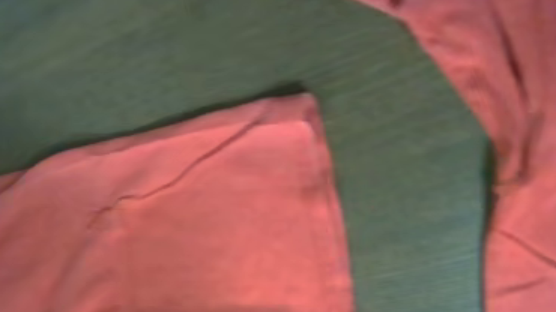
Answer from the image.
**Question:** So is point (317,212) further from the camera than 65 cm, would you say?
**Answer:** no

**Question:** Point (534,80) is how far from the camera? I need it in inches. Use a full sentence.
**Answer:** The camera is separated from point (534,80) by 10.1 in.

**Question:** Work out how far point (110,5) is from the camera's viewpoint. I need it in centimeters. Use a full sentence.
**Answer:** The distance between the lens and point (110,5) is 33.6 cm.

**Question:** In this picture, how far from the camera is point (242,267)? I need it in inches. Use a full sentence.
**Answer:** Point (242,267) lies at roughly 12.9 in from the camera.

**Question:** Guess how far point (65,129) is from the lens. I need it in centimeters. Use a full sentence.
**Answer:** The depth of point (65,129) is 35.7 cm.

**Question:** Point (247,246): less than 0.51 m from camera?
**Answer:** yes

